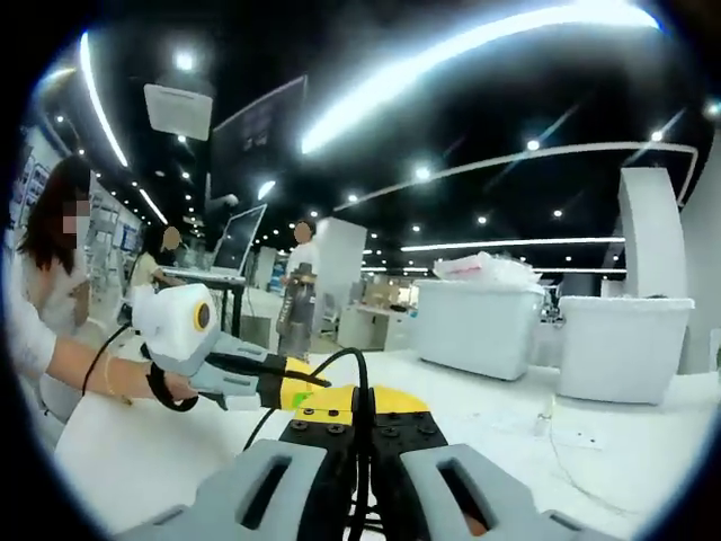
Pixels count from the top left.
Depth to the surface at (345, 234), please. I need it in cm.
535.2

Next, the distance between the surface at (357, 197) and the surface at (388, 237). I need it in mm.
1558

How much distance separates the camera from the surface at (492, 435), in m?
0.268

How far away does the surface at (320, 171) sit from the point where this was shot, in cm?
379.7

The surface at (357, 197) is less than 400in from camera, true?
yes

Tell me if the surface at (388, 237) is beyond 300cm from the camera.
yes

